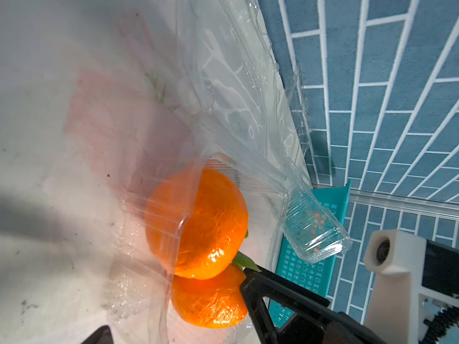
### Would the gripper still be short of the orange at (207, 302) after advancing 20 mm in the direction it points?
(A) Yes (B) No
A

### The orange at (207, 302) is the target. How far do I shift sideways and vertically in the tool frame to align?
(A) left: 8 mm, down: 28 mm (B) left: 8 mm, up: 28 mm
A

